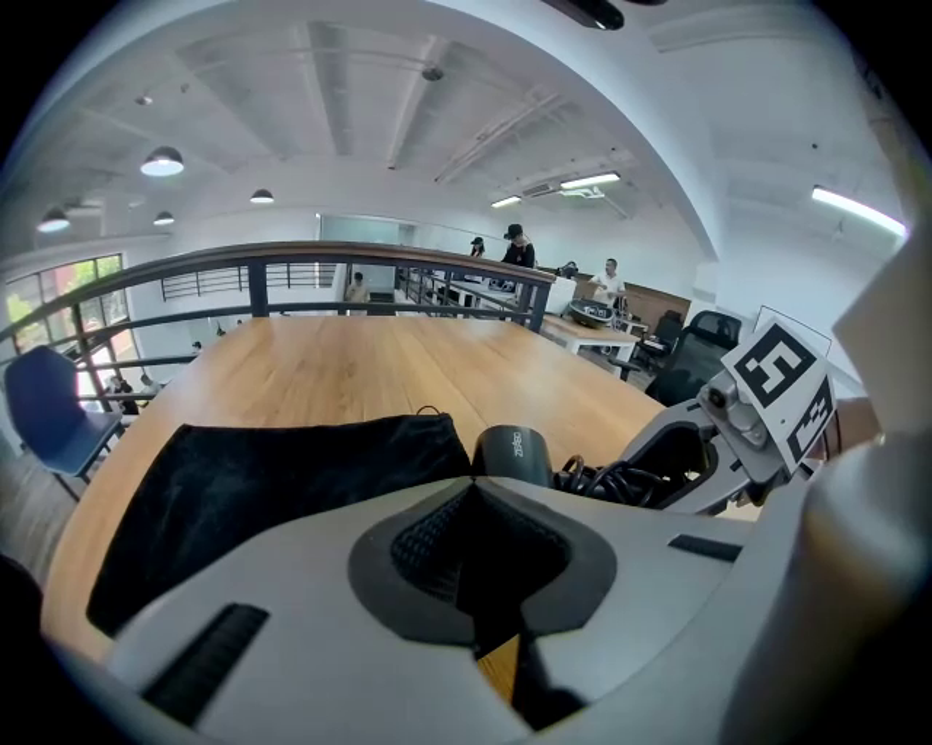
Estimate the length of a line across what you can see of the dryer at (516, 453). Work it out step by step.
Physical size: about 5.1 cm
Edges: (477, 446), (548, 459)
Size in pixels = sqrt((548 - 477)^2 + (459 - 446)^2) = 72 px
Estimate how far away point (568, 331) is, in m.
1.141
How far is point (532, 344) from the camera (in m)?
0.683
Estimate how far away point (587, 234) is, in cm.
404.5
